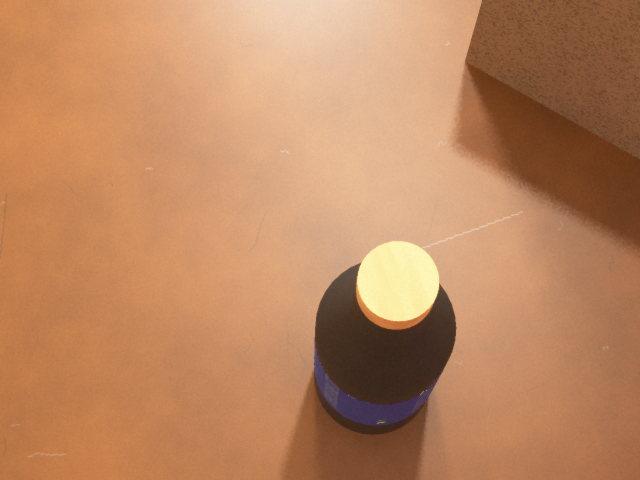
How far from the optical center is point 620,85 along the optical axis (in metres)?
0.749

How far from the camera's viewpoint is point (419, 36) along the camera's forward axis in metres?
0.834

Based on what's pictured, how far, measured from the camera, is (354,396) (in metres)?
0.668

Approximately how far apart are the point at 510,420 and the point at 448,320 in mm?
158

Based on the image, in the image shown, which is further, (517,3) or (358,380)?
(517,3)

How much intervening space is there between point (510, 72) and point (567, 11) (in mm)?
104

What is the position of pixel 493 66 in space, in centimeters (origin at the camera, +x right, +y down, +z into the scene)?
(9.2, -9.2, 81.6)

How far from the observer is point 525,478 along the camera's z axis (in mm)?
779

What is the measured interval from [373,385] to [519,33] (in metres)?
0.214

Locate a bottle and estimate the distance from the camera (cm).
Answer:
(382, 339), 60.1 cm

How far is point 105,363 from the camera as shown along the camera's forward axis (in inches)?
31.13

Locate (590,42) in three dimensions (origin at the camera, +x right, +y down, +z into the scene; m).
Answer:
(0.127, -0.093, 0.724)

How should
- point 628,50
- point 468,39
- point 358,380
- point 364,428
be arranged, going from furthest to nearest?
point 468,39, point 364,428, point 628,50, point 358,380

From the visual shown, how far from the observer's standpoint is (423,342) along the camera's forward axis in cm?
62.2

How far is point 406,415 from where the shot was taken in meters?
0.734

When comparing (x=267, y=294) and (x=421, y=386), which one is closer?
(x=421, y=386)

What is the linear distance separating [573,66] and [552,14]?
0.047m

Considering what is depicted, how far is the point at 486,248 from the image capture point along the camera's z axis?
2.647ft
